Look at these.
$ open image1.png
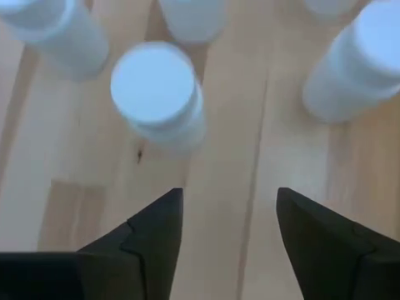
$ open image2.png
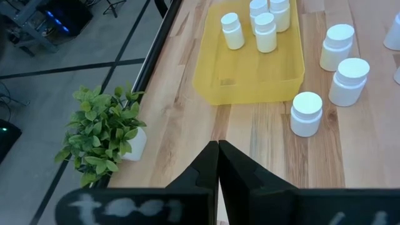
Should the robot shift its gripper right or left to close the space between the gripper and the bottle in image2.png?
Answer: right
